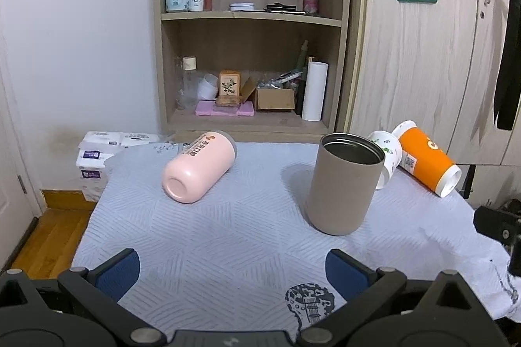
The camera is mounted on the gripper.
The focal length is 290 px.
If this image were rotated a full 360 degrees, on which side of the pink tumbler would the orange paper cup at pixel (x=424, y=160) be, right or left?
A. right B. left
A
A time-of-flight sensor at the camera times light round trips. Which gives the shorter round trip: the taupe cup at pixel (x=348, y=169) or the white printed paper cup at pixel (x=389, y=144)?
A. the white printed paper cup B. the taupe cup
B
Which of the taupe cup at pixel (x=348, y=169) or the white printed paper cup at pixel (x=389, y=144) could the wrist camera touch with a longer straight move?
A. the taupe cup B. the white printed paper cup
B
Seen from the camera, does reaching the orange paper cup at pixel (x=424, y=160) from its right put the hand between the pink tumbler and the orange paper cup at pixel (x=424, y=160)?
A. no B. yes
A
Which way should a virtual pan shift the view, right or left, so that the taupe cup at pixel (x=348, y=169) drifts toward the centre?
A. left B. right
B
